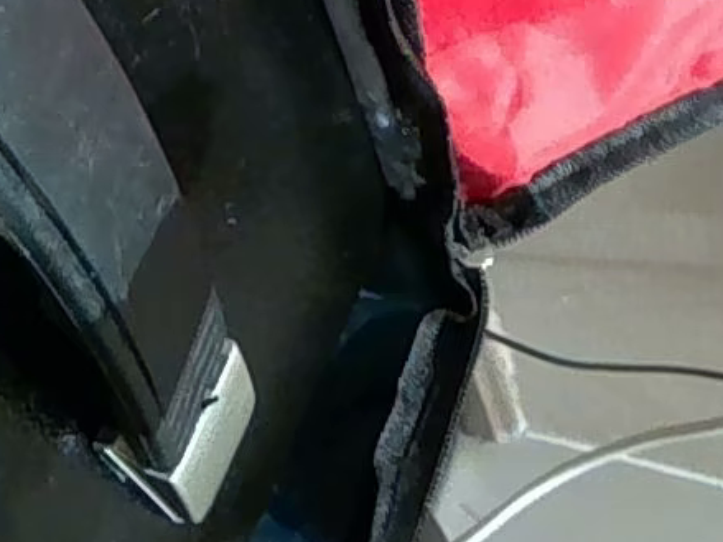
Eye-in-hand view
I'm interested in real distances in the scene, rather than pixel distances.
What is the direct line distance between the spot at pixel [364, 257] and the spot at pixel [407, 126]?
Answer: 3.6 cm
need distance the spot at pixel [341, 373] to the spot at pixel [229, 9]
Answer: approx 9.3 cm
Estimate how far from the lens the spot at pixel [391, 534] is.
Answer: Looks like 22.2 cm.
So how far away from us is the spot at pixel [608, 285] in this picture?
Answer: Close to 56.5 cm.
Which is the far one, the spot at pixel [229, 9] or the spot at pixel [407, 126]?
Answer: The spot at pixel [407, 126], I'd say.
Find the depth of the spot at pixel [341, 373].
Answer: It's 23.5 cm away.
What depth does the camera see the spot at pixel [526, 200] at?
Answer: That's 24.0 cm.
